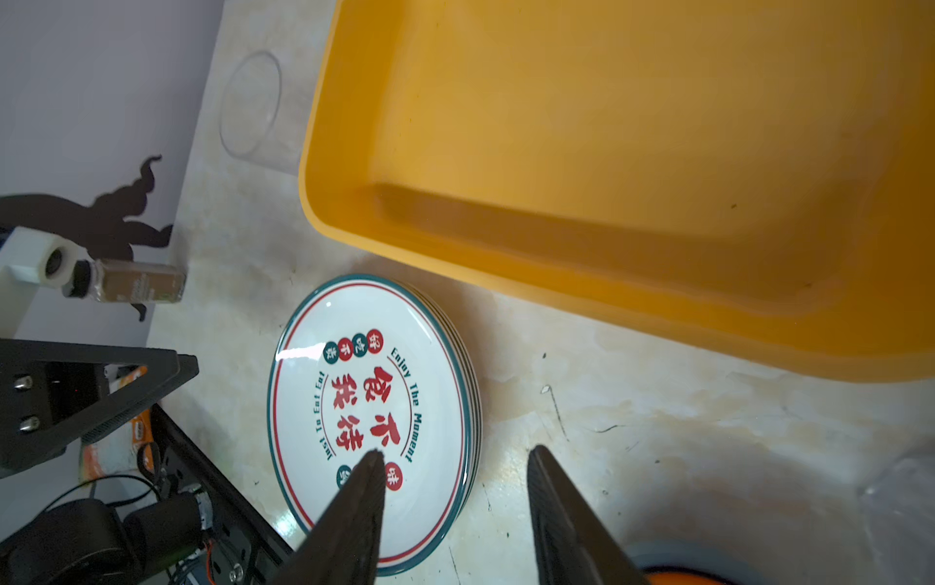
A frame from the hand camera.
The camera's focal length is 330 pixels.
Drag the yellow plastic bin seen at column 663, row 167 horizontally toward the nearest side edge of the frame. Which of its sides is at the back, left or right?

left

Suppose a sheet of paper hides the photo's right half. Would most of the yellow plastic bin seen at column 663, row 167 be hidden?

yes

